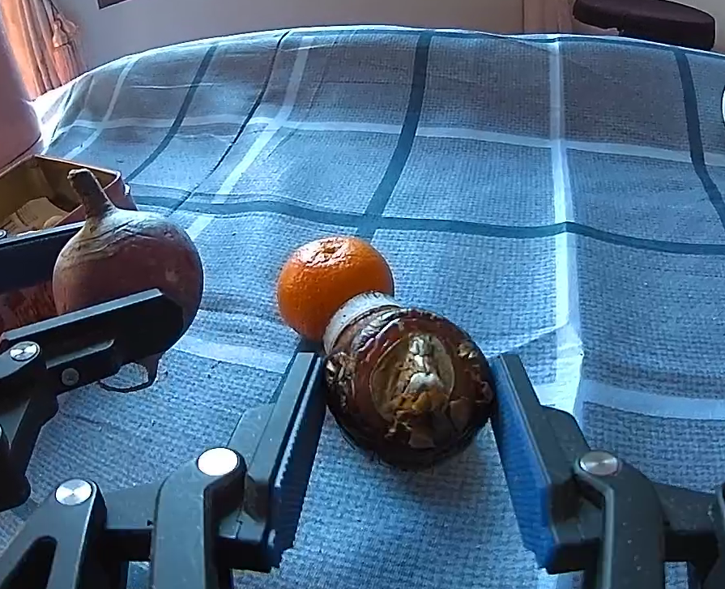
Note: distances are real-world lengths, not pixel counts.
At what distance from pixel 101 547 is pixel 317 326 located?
131mm

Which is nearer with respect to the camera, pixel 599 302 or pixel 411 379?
pixel 411 379

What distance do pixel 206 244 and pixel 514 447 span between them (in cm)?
22.3

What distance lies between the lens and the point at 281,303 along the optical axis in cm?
20.1

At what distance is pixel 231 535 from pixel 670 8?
2177 mm

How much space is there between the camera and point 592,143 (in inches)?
11.77

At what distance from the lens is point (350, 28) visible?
15.04 inches

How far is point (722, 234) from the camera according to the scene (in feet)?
0.720

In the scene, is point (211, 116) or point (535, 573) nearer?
point (535, 573)

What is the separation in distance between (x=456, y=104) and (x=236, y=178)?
164 mm

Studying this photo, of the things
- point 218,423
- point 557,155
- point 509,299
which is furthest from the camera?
point 557,155

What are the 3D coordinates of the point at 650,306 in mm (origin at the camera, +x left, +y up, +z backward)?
(-126, -8, -193)

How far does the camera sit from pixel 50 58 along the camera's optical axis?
85.3 centimetres

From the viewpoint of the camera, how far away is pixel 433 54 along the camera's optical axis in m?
0.347

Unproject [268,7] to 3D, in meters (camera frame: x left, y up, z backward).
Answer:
(0.287, 0.811, -1.241)

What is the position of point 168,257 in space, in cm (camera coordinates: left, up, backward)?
(5.7, 1.0, -13.8)

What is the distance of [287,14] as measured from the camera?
1290 millimetres

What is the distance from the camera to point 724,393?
153 mm

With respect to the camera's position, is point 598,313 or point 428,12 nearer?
point 598,313

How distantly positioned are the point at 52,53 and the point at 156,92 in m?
0.739

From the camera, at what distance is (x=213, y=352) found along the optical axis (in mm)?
209

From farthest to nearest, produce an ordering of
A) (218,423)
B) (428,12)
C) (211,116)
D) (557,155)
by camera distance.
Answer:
1. (428,12)
2. (211,116)
3. (557,155)
4. (218,423)

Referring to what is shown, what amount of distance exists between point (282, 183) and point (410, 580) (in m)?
0.238
